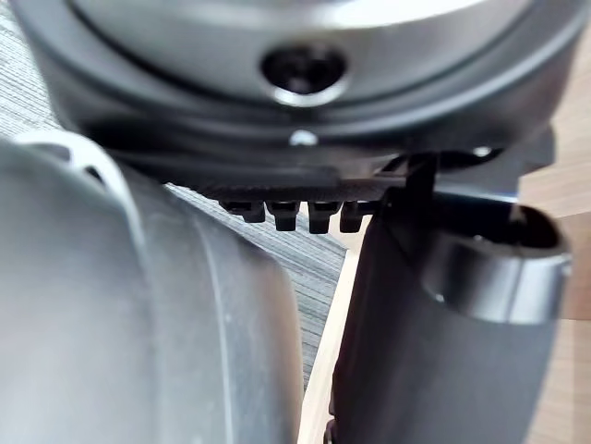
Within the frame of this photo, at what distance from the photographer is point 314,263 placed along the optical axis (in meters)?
0.61

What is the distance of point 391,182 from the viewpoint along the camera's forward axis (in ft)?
0.24

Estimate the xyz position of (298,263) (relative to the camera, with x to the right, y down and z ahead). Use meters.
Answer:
(-0.022, 0.053, 0.594)

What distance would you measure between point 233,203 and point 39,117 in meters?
0.52

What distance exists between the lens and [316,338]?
0.59 metres

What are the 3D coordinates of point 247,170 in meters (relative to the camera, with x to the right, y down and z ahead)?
(-0.014, -0.015, 0.062)

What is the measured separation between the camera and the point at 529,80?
4.8 cm

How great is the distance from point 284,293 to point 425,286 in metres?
0.04

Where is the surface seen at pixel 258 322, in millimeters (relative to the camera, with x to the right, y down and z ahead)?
(-12, 20, 66)

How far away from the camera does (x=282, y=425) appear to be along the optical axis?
0.219ft

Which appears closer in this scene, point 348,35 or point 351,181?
point 348,35

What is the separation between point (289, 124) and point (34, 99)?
60.2cm

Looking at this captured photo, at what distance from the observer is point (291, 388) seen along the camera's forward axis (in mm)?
72

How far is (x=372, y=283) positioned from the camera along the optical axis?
0.06 metres

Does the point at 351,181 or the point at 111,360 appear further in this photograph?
the point at 351,181

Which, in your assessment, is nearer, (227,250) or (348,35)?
(348,35)

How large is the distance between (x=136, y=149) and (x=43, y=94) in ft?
1.90

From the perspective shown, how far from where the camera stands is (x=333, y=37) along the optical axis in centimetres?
4.2

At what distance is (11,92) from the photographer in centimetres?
40.9

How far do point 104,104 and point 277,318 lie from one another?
5.9 centimetres

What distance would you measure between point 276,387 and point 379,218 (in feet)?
0.15
